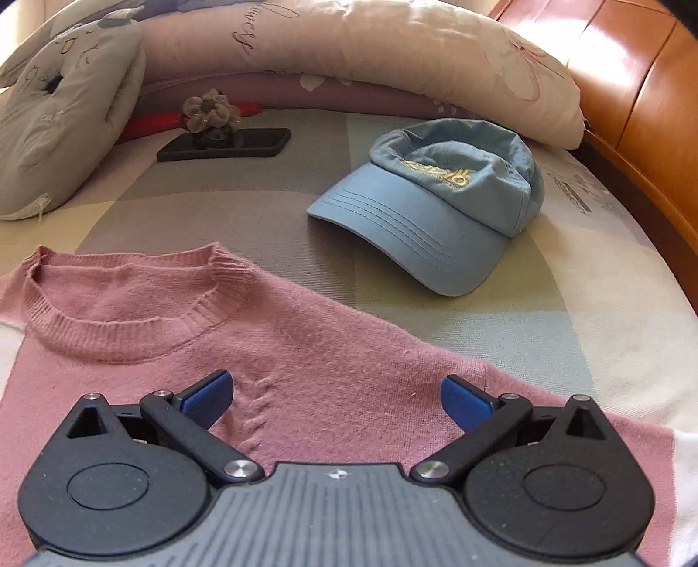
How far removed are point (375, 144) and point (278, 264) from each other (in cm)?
16.4

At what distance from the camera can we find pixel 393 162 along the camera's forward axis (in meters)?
0.252

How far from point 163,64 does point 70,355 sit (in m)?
0.438

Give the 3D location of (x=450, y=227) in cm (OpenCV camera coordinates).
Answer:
(8.1, -5.2, 22.1)

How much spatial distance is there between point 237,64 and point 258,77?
44 millimetres

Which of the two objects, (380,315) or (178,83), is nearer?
(380,315)

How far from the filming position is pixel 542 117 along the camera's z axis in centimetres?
38.8

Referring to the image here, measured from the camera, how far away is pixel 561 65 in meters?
0.380

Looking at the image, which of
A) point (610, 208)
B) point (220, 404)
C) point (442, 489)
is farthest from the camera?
point (610, 208)

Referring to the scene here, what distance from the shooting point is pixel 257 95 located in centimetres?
42.2

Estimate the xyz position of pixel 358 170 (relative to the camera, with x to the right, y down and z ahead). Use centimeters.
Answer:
(1.9, -11.5, 27.4)

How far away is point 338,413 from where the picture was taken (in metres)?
0.150

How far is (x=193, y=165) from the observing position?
1.039 ft

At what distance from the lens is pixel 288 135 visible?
1.152ft

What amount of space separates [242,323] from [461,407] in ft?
0.407

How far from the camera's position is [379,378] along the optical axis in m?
0.161

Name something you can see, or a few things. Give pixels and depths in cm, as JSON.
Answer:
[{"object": "light blue cap", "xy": [441, 204], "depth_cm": 22.6}, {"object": "dark phone", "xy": [227, 144], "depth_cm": 33.0}, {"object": "bed", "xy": [545, 322], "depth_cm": 20.5}, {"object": "fabric flower", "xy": [209, 109], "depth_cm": 30.8}]

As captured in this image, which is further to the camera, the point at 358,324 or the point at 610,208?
the point at 610,208
